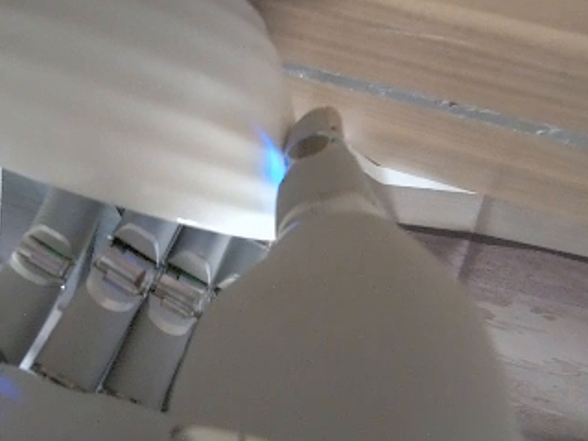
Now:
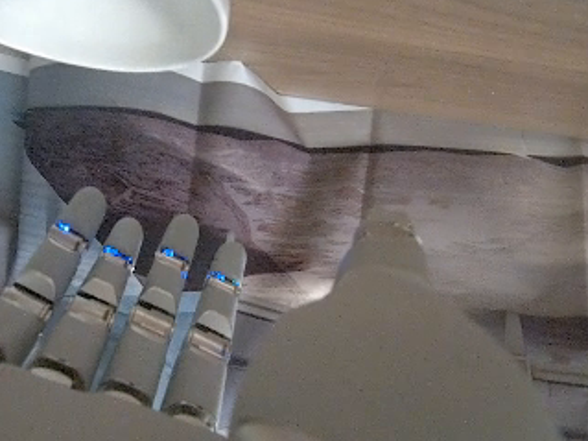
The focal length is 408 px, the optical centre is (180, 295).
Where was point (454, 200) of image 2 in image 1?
[564, 311]
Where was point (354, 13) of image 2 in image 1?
[481, 144]
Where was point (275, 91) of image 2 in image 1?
[371, 161]
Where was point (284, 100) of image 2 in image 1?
[380, 171]
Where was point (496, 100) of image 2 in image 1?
out of view
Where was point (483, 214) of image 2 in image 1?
out of view
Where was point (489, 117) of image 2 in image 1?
out of view
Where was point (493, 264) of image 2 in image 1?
out of view
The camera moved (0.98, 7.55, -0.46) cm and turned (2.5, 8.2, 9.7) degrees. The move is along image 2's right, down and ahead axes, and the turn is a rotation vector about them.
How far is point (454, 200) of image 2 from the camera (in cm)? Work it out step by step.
Match in image 1: (564, 311)
Lens distortion: small, but non-square pixels can throw off triangulation
Estimated depth ≈ 47.3 cm
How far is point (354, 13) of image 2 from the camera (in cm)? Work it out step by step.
Match in image 1: (481, 144)
Lens distortion: small, but non-square pixels can throw off triangulation
Estimated depth ≈ 27.1 cm
